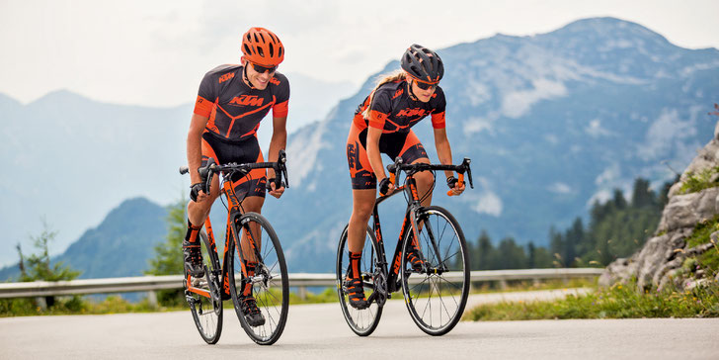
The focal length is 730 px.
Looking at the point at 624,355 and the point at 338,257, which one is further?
the point at 338,257

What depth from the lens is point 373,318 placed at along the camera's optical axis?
730 cm

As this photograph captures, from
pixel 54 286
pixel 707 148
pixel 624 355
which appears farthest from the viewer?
pixel 54 286

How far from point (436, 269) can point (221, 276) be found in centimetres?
195

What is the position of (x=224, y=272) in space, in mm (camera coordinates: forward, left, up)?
(6590, 1214, -832)

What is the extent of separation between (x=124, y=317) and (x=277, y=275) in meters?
8.35

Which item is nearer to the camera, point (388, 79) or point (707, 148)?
point (388, 79)

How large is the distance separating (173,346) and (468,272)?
10.1ft

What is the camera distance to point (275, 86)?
6895 mm

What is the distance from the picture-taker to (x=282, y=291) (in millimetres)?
5688

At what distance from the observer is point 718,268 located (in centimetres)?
823

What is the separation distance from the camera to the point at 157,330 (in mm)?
10109

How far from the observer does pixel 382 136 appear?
7.30 meters

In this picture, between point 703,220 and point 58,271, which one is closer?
point 703,220

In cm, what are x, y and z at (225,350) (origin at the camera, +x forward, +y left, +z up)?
(616, 113, -143)

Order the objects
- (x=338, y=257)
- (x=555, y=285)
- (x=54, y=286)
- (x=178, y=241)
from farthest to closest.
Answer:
(x=178, y=241) > (x=555, y=285) > (x=54, y=286) > (x=338, y=257)

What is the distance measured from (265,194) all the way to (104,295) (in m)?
11.2

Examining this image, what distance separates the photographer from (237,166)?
21.0ft

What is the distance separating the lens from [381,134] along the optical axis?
7172 mm

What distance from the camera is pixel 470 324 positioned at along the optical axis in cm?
950

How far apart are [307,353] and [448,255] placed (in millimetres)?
1635

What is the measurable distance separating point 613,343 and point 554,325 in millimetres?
2563

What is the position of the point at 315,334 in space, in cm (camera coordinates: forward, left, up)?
(905, 54, -191)
